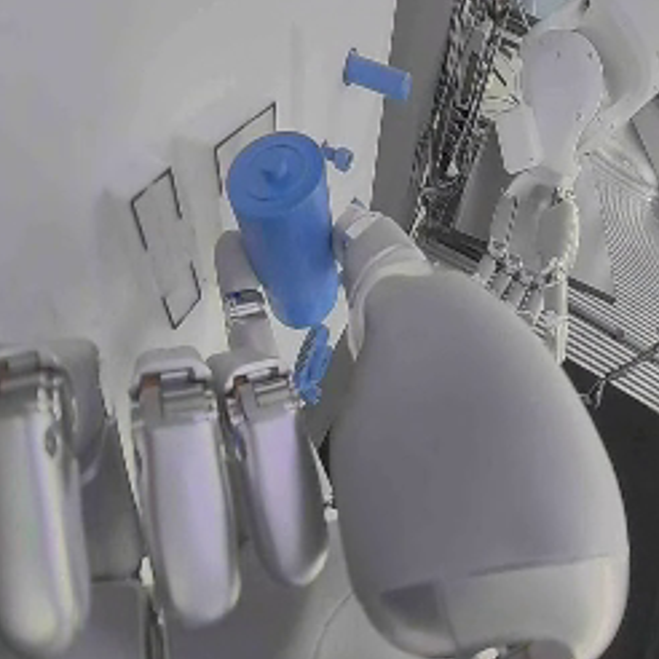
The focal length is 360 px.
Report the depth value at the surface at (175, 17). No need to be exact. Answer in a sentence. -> The surface at (175, 17) lies at roughly 10 cm from the camera.
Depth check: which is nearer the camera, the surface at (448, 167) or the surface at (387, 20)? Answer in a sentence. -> Comparing the surface at (448, 167) and the surface at (387, 20), the smaller distance from the camera belongs to the surface at (387, 20).
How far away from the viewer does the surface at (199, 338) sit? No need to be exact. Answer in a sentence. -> The camera is separated from the surface at (199, 338) by 18 cm.
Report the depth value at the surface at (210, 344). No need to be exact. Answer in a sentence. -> From the lens, the surface at (210, 344) is about 19 cm away.
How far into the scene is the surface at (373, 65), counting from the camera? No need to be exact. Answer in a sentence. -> The surface at (373, 65) has a depth from the camera of 20 cm.
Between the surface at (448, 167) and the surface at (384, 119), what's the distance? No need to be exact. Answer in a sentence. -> A straight line from the surface at (448, 167) to the surface at (384, 119) would be 49 cm long.
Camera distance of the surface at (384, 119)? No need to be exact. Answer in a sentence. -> Looking through the camera, the surface at (384, 119) is about 34 cm away.
